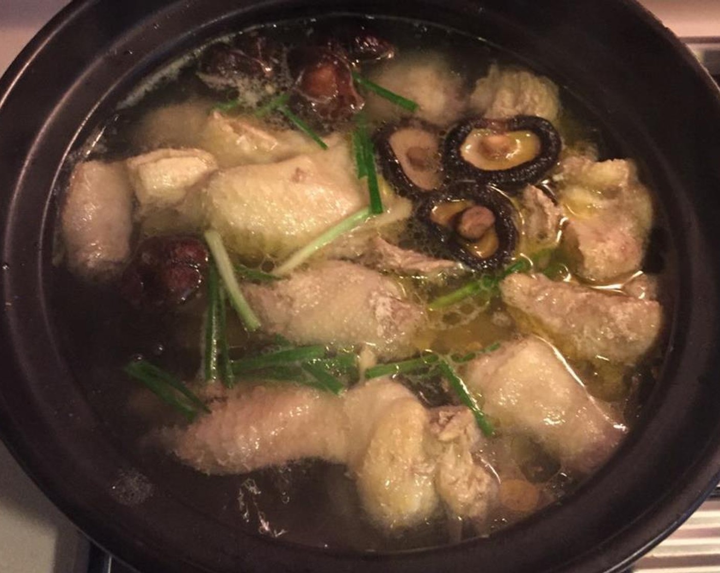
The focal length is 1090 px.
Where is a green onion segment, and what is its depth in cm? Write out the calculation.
Location: (230, 280)
Edges: (208, 230), (252, 331)
Size in pixels = √((252 − 208)² + (331 − 230)²) = 110 px
True size ≈ 3.9 cm
Distance from the camera = focal length × true size / size in pixels = 1090 × 3.9 / 110 = 38.6 cm
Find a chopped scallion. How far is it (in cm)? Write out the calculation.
Location: (211, 324)
Edges: (209, 380), (213, 265)
Size in pixels = √((213 − 209)² + (380 − 265)²) = 115 px
True size ≈ 4.0 cm
Distance from the camera = focal length × true size / size in pixels = 1090 × 4.0 / 115 = 37.9 cm
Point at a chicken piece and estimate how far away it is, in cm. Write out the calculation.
Location: (351, 439)
Edges: (166, 430), (486, 470)
Size in pixels = √((486 − 166)² + (470 − 430)²) = 322 px
True size ≈ 10.8 cm
Distance from the camera = focal length × true size / size in pixels = 1090 × 10.8 / 322 = 36.6 cm
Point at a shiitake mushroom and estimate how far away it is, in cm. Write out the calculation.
Location: (501, 150)
Edges: (444, 154), (560, 147)
Size in pixels = √((560 − 444)² + (154 − 147)²) = 116 px
True size ≈ 4.4 cm
Distance from the camera = focal length × true size / size in pixels = 1090 × 4.4 / 116 = 41.3 cm
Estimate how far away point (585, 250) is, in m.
0.389
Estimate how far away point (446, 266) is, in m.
0.390
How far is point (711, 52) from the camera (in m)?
0.450
